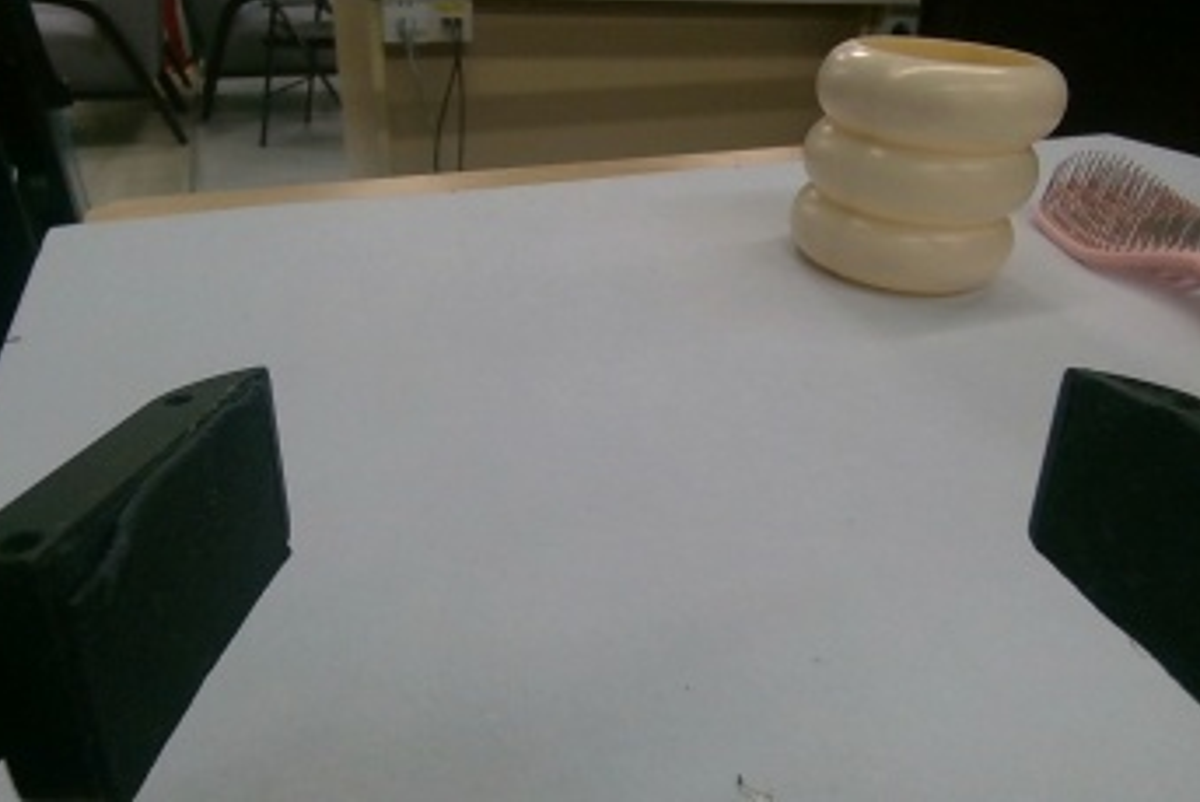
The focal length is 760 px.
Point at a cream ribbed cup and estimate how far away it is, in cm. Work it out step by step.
Pixel: (928, 159)
Edge pixels: (804, 140), (1034, 188)
Size in pixels = √((1034 - 804)² + (188 - 140)²) = 235 px
True size ≈ 10.1 cm
Depth = focal length · true size / size in pixels = 760 · 10.1 / 235 = 32.7 cm
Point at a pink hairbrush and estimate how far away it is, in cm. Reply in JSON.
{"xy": [1184, 250], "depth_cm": 36.3}
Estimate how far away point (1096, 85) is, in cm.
123.3
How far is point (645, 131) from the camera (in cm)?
175.8
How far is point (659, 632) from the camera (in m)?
0.177
